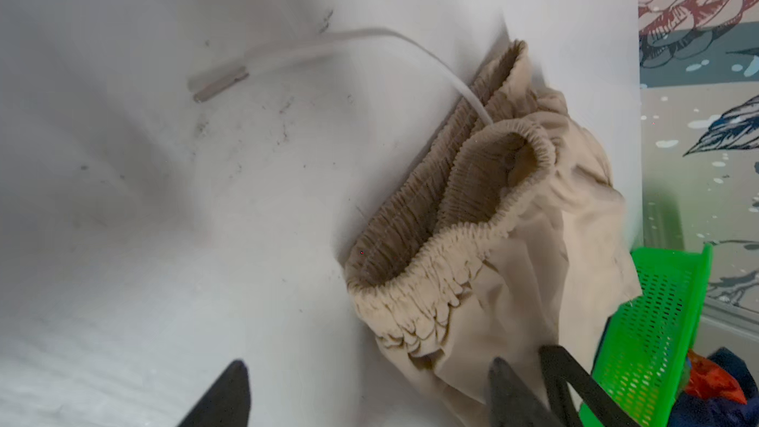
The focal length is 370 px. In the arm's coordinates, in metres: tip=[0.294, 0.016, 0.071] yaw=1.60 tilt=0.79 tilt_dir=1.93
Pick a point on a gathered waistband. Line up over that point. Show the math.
Gathered waistband: at (444, 255)
Going straight down, the gripper lands at: (246, 282)
Error right in the image ≈ 0.072 m
Error up in the image ≈ 0.000 m
Image right, in the arm's axes = (cos(yaw), sin(yaw)) = (cos(1.60), sin(1.60)) = (-0.029, 1.000)
Image up, in the arm's axes = (-sin(yaw), cos(yaw)) = (-1.000, -0.029)
Move = error right × image right + error up × image up = 0.072 × (-0.029, 1.000) + 0.000 × (-1.000, -0.029) = (-0.002, 0.072) m
New position = tip + move = (0.294, 0.016) + (-0.002, 0.072) = (0.292, 0.088) m
Length of the move = √((-0.002)² + 0.072²) = 0.072 m
Lined up before moving (within 0.02 m)? 0.072 ≥ 0.02, so no
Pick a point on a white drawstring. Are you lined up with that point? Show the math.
White drawstring: at (322, 40)
Going straight down, the gripper lands at: (246, 282)
Error right in the image ≈ 0.037 m
Error up in the image ≈ 0.083 m
Image right, in the arm's axes = (cos(yaw), sin(yaw)) = (cos(1.60), sin(1.60)) = (-0.029, 1.000)
Image up, in the arm's axes = (-sin(yaw), cos(yaw)) = (-1.000, -0.029)
Move = error right × image right + error up × image up = 0.037 × (-0.029, 1.000) + 0.083 × (-1.000, -0.029) = (-0.084, 0.035) m
New position = tip + move = (0.294, 0.016) + (-0.084, 0.035) = (0.210, 0.051) m
Length of the move = √((-0.084)² + 0.035²) = 0.091 m
Lined up (within 0.02 m)? 0.091 ≥ 0.02, so no
